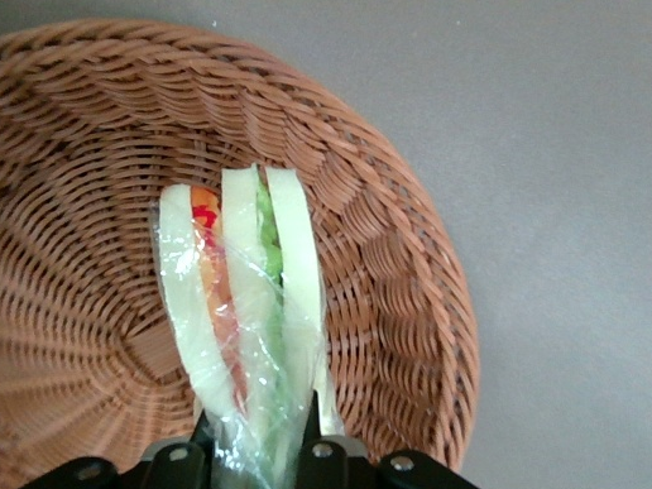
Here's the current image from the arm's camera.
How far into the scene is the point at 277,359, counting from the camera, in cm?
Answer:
Approx. 13.2 cm.
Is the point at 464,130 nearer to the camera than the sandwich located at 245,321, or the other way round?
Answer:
The sandwich located at 245,321.
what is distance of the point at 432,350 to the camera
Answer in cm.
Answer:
Approx. 21.1 cm.
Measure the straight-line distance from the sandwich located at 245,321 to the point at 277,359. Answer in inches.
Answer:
Approx. 0.5 in.
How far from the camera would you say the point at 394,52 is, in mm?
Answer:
Approx. 235 mm.
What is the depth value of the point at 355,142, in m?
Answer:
Approx. 0.192 m.
